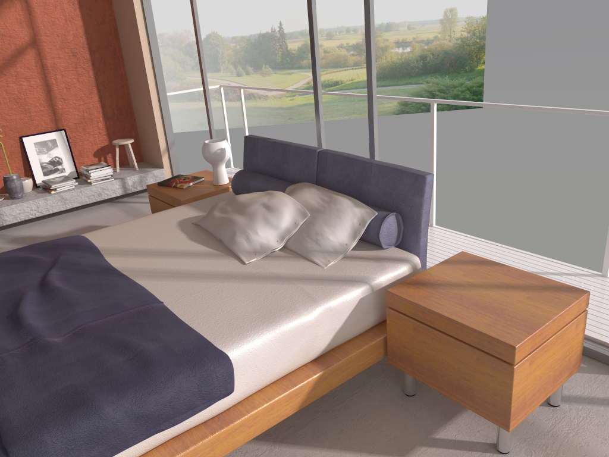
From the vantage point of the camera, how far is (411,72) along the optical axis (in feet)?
71.7

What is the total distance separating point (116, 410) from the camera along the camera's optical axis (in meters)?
1.72

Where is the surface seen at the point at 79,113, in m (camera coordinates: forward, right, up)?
(5.85, -2.50, 1.28)

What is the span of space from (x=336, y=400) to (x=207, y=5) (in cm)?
2126

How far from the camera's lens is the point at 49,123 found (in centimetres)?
568

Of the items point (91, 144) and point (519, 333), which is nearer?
point (519, 333)

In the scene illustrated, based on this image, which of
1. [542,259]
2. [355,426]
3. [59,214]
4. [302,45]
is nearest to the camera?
[355,426]

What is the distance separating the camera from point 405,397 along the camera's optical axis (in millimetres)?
2511

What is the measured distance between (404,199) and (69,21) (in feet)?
15.1

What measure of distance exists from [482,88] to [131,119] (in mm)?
19022

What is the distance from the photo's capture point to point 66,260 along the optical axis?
2848 millimetres

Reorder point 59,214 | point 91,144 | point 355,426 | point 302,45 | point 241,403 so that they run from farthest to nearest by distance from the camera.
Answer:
point 302,45 > point 91,144 > point 59,214 > point 355,426 > point 241,403

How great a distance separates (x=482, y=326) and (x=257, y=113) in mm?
21384

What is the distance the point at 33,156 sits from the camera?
561 cm

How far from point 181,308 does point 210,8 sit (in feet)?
69.2

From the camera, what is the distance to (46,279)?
259 cm

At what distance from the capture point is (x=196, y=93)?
2228 cm

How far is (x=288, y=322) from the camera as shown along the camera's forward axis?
2158mm

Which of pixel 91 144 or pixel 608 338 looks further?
pixel 91 144

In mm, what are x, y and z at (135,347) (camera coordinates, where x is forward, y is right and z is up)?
(1979, -635, -445)

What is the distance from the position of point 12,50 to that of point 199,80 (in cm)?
1739

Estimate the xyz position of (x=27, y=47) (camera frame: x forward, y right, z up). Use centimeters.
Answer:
(538, -283, 185)
